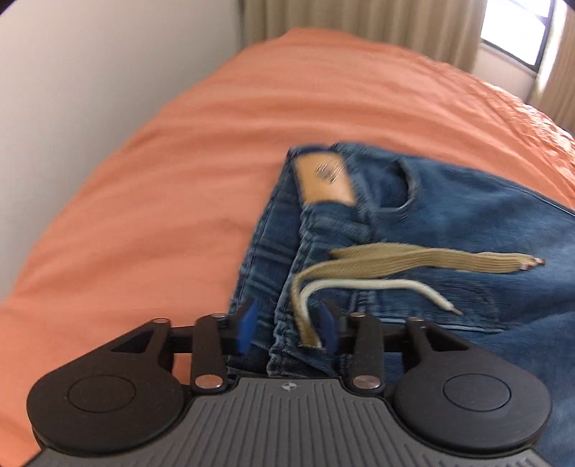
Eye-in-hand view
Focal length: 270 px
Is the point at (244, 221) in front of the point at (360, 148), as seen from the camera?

Yes.

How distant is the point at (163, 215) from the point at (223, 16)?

56.4 inches.

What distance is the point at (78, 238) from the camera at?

7.7 inches.

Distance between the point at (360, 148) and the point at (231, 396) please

10.5 inches.

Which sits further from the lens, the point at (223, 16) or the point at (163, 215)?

The point at (223, 16).

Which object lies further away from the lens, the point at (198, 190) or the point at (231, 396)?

The point at (198, 190).

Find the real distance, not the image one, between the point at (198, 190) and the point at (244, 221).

2.4 inches.

